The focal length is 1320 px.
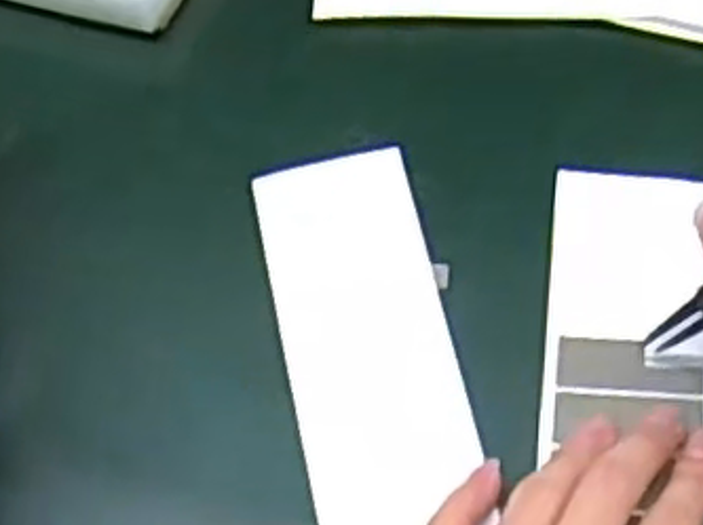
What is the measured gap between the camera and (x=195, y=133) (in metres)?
0.53

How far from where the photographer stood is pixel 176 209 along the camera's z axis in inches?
20.04

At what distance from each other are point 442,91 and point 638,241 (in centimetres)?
10.3

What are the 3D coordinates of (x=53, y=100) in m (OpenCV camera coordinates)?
(-0.118, -0.065, 0.542)

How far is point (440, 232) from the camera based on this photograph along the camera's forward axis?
0.49m

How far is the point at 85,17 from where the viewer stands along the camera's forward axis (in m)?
0.56

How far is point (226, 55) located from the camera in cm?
54.7

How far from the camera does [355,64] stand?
1.756 feet

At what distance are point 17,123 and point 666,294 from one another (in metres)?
0.26

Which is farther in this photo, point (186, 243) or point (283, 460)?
point (186, 243)

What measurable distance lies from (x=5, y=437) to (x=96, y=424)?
0.03 meters

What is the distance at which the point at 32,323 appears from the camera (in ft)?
1.60

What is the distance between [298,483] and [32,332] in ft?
0.39

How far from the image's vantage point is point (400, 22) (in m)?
0.55

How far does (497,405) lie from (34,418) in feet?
0.53

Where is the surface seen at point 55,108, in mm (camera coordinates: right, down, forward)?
(-117, -61, 540)

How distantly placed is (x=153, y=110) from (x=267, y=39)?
0.06 metres

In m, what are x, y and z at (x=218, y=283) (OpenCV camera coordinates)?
(-0.048, 0.008, 0.488)

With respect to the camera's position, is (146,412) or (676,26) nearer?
(146,412)

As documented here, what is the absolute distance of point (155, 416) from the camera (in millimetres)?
464

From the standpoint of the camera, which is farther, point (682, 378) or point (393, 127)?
point (393, 127)
